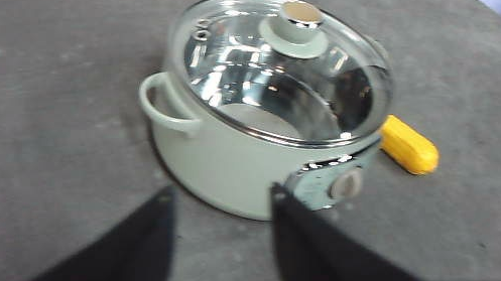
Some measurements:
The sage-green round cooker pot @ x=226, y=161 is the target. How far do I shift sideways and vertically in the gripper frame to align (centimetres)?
0.3 centimetres right; 12.0 centimetres down.
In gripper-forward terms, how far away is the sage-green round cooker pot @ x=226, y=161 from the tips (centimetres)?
25.4 centimetres forward.
